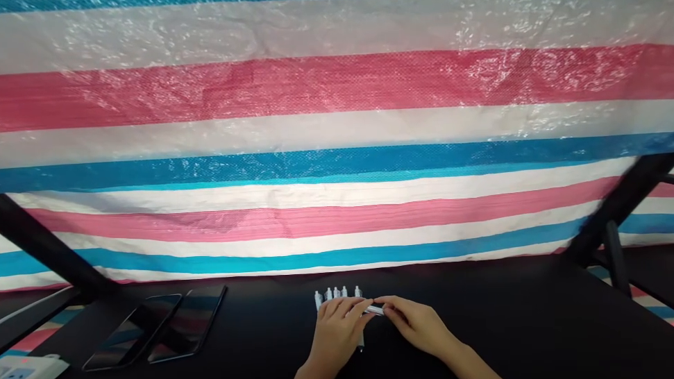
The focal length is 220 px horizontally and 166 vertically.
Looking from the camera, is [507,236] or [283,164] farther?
[507,236]

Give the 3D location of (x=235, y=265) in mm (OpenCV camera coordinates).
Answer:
(-209, 210, 467)

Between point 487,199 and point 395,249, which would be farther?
point 395,249

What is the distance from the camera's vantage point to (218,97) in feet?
0.929

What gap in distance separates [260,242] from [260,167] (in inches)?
7.54

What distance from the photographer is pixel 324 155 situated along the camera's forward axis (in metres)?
0.306

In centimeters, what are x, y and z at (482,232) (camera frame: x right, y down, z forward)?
(28.7, 11.1, 39.9)

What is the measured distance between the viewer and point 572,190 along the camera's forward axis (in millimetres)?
384

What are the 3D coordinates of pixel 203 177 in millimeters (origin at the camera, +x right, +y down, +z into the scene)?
(-190, -22, 339)

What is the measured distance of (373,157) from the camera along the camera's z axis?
12.00 inches

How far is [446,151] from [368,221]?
191 millimetres

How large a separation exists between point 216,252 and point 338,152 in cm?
33.9

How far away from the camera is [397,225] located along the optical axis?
38.1cm

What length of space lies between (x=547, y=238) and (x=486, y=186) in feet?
1.049

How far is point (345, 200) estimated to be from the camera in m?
0.356

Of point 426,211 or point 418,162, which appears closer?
point 418,162

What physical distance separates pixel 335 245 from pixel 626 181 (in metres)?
0.622

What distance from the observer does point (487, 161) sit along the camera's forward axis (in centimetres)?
30.4

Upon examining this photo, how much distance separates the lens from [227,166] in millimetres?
327

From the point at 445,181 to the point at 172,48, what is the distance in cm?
39.0

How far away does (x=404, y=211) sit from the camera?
365 mm
